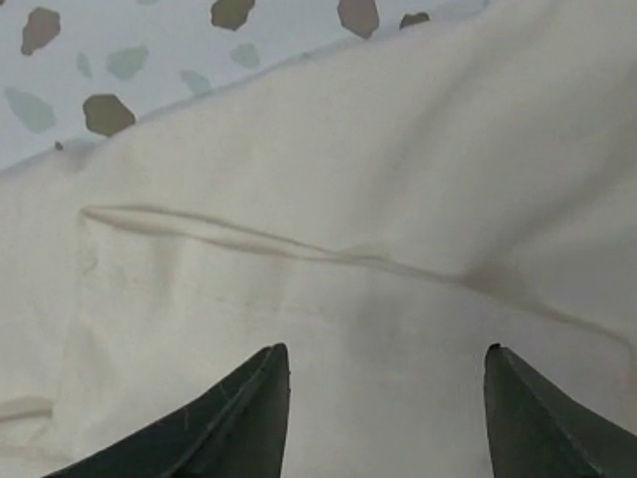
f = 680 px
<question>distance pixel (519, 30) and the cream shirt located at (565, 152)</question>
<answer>~3.6cm</answer>
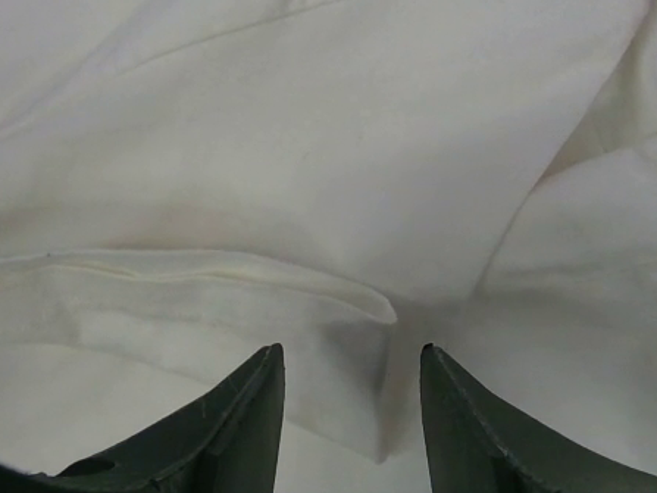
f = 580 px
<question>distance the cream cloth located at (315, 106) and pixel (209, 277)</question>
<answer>~6.0cm</answer>
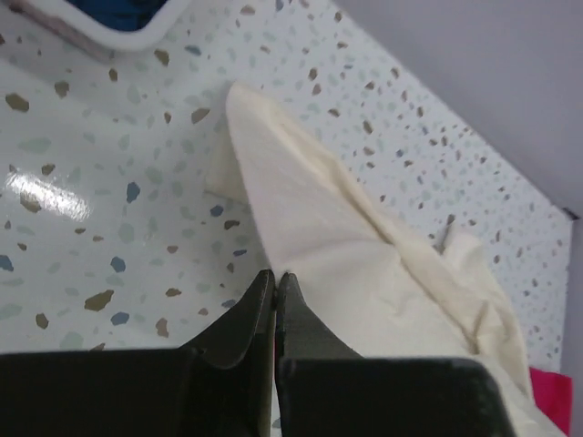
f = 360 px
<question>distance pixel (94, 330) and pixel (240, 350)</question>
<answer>~31.5cm</answer>
